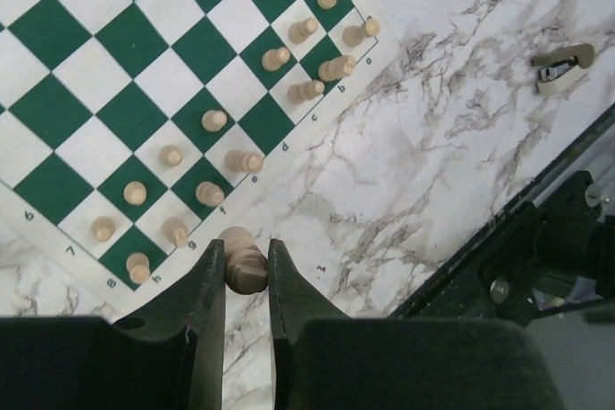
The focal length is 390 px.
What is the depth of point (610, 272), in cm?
36.8
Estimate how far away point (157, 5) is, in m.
0.28
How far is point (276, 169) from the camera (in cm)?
32.7
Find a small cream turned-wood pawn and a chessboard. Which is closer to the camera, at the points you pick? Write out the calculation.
Small cream turned-wood pawn: at (355, 32), depth ≈ 32.1 cm
Chessboard: at (111, 102), depth ≈ 27.5 cm
Compare the depths: 27.5 < 32.1
Closer: chessboard
